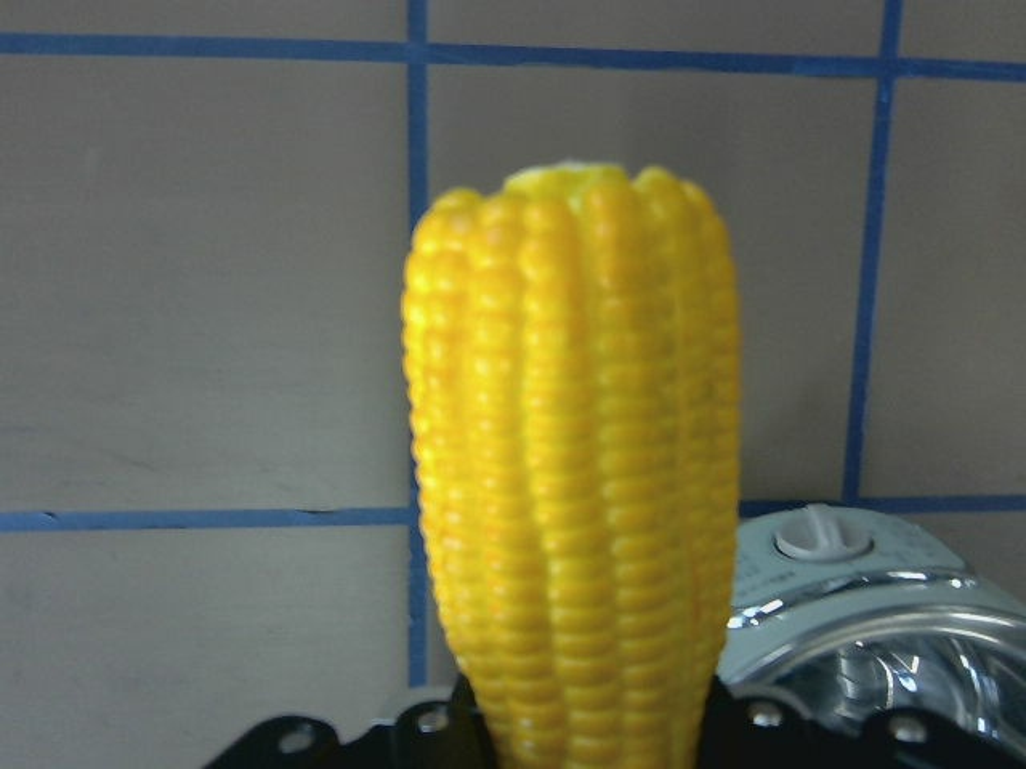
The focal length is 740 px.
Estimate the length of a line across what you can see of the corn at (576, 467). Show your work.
Real span ≈ 4.6 cm
Edges: (417, 467), (736, 467)
Apparent span = 736 - 417 = 319 px
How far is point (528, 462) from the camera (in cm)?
9.6
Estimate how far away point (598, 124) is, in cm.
37.9
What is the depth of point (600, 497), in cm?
9.7
